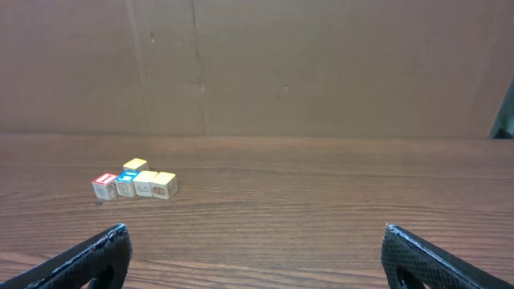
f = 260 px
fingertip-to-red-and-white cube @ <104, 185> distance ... 0.397 m
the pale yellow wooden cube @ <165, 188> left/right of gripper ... left
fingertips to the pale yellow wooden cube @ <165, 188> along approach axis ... 0.271 m
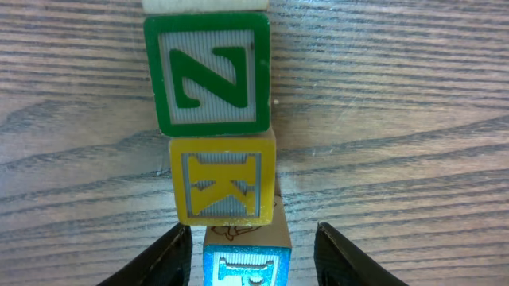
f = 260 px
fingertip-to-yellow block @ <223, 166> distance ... 0.036 m
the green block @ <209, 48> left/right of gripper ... left
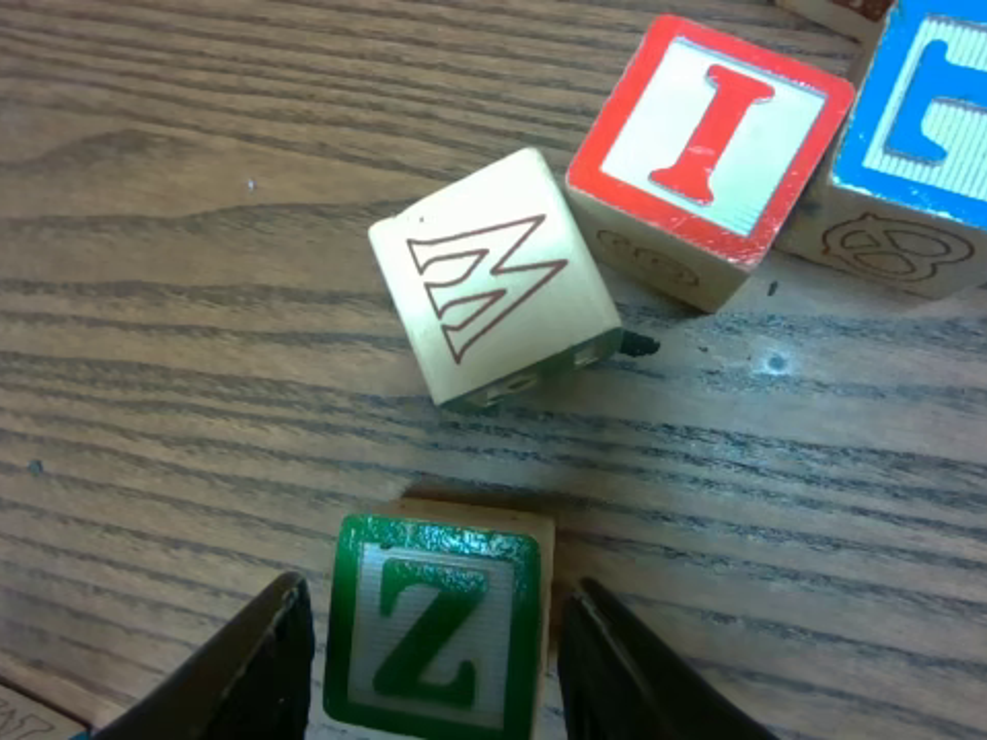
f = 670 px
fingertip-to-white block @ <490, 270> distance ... 0.050 m
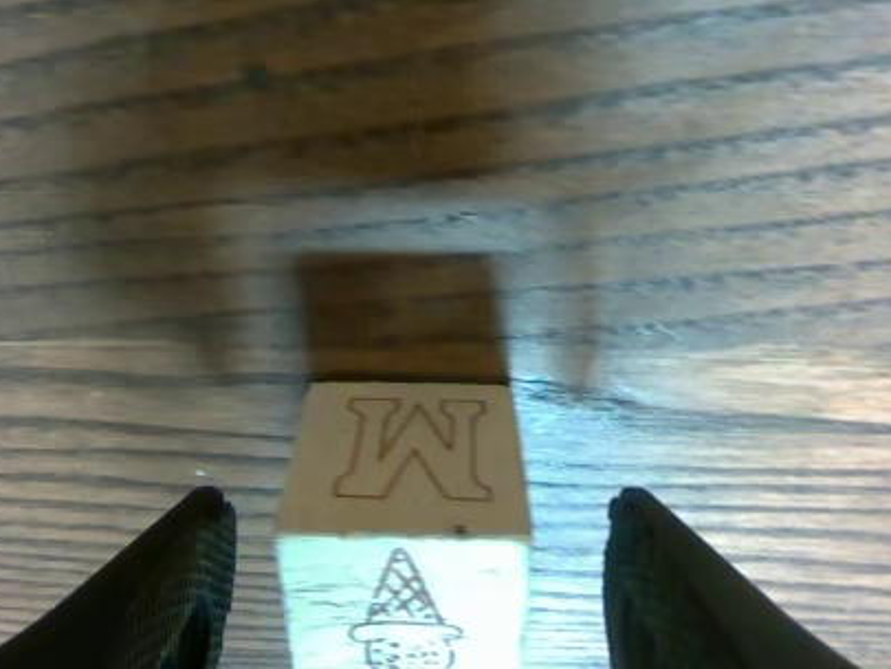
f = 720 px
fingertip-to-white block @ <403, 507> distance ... 0.012 m
